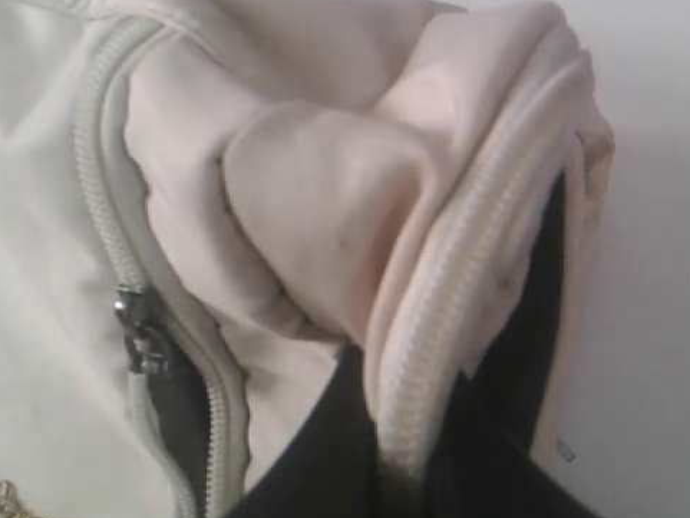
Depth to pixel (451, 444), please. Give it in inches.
3.5 in
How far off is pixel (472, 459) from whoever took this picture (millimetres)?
82 mm
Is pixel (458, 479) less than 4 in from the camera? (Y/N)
Y
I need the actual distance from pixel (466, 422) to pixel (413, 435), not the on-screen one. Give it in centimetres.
0.7 cm
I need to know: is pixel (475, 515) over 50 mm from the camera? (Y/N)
Y
